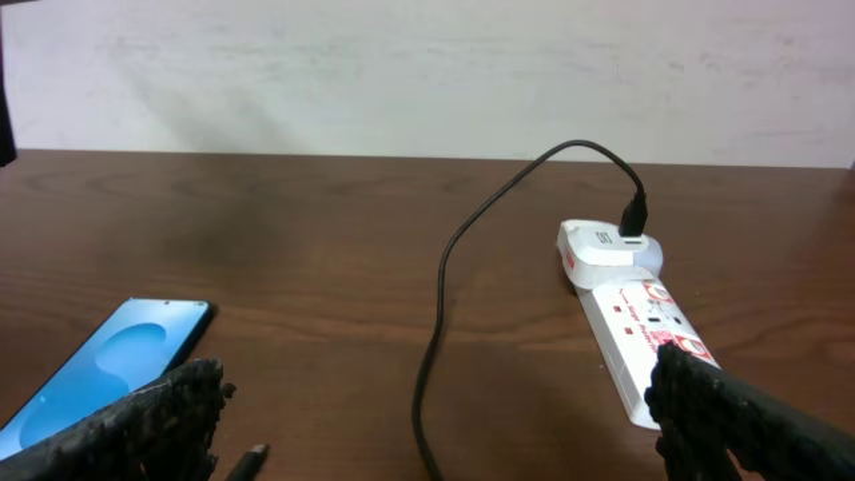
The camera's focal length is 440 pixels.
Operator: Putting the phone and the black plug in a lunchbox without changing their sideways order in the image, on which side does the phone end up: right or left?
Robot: left
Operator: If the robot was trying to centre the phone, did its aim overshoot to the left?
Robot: no
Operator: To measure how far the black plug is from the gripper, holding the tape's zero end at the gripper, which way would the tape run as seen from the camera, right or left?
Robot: right
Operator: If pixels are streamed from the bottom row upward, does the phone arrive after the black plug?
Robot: no
